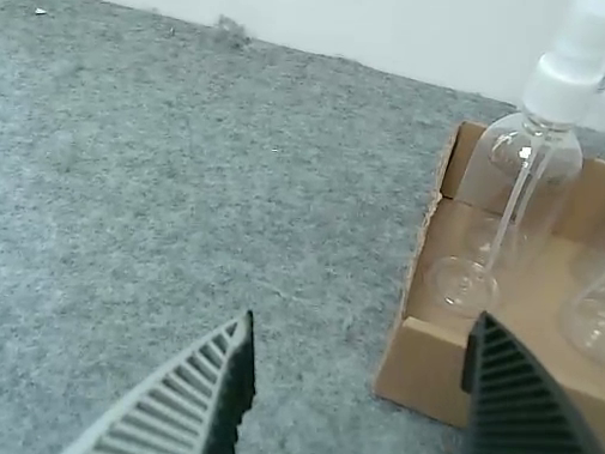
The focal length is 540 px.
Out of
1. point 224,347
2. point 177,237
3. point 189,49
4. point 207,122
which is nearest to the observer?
point 224,347

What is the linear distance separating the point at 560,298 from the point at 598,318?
0.020 metres

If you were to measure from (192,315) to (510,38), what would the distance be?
320 mm

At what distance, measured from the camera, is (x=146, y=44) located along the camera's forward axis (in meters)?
0.436

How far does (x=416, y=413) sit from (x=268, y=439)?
0.062 metres

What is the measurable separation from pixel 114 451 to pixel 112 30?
0.429 meters

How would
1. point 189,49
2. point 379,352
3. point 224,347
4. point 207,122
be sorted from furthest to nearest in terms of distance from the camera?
point 189,49 → point 207,122 → point 379,352 → point 224,347

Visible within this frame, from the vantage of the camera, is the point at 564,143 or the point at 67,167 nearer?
the point at 564,143

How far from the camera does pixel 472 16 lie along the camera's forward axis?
1.334ft

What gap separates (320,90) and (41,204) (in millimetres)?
217

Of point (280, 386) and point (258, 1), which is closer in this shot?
point (280, 386)

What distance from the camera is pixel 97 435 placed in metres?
0.087

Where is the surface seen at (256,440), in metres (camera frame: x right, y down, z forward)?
(-0.018, 0.083, 0.208)

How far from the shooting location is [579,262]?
300mm

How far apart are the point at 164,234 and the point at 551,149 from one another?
0.617 feet

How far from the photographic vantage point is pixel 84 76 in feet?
1.282

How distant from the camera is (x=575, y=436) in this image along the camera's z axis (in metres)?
0.082

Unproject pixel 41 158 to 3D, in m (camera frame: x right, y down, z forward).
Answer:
(-0.151, -0.040, 0.318)

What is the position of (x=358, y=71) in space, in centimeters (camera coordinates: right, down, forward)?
(4.6, -12.8, 44.4)

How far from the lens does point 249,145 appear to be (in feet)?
1.152

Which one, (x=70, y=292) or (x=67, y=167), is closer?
(x=70, y=292)

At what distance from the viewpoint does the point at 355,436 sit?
0.700 feet

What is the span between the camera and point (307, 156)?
349 mm
